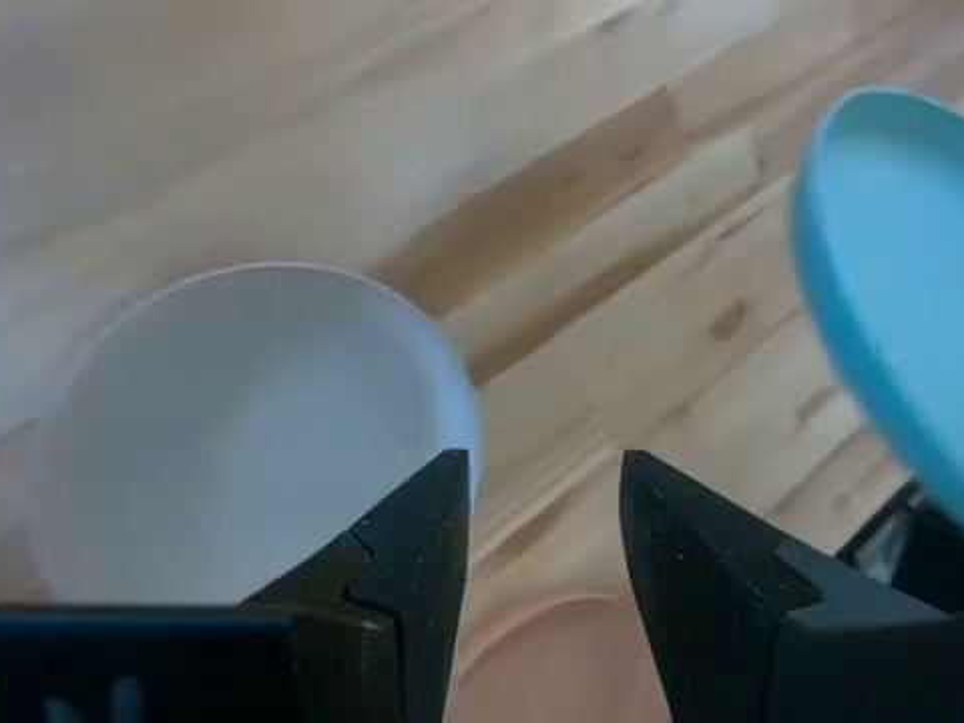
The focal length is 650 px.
- In the camera on the hand, the tan plate at 559,665 is how much up or down from the gripper center line?
Options: 10 inches up | 10 inches down
- 10 inches down
- Can you tell me the distance from the gripper's fingers to the off-white plate at 270,392?
Options: 15 inches | 25 inches | 8 inches | 5 inches
- 8 inches
- How far must you still advance to be level with the tan plate at 559,665?
Options: 30 inches | 56 inches | 16 inches | 9 inches
- 9 inches
